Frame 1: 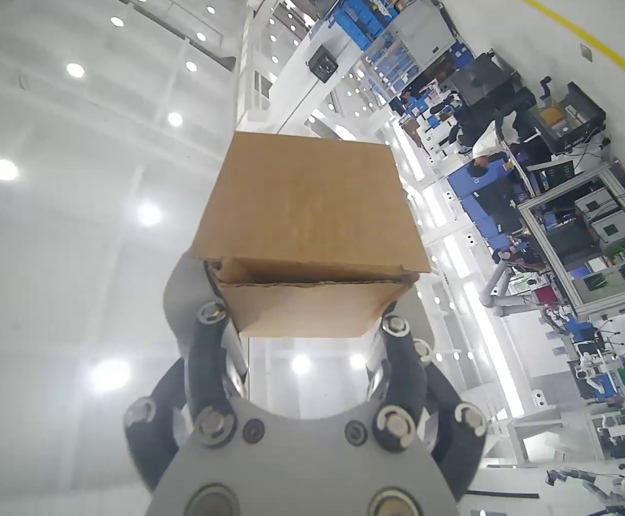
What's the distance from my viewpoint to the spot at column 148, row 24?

5.49 m

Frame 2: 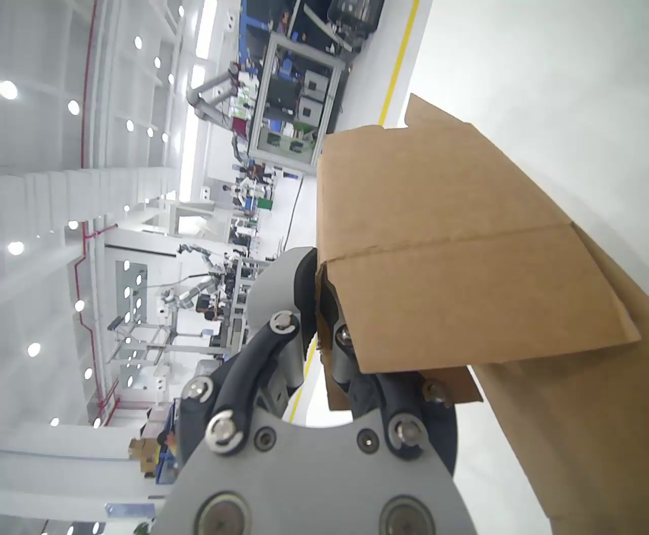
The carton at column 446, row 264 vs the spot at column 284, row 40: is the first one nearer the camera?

Yes

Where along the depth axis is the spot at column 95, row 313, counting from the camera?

6.01 m

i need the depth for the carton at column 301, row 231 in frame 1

0.09 m

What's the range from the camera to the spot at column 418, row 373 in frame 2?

0.08 m

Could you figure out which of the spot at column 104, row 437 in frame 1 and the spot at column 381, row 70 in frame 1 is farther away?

The spot at column 381, row 70 in frame 1

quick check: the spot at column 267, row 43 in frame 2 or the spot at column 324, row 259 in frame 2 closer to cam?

The spot at column 324, row 259 in frame 2

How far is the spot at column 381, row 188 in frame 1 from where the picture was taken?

0.10 m

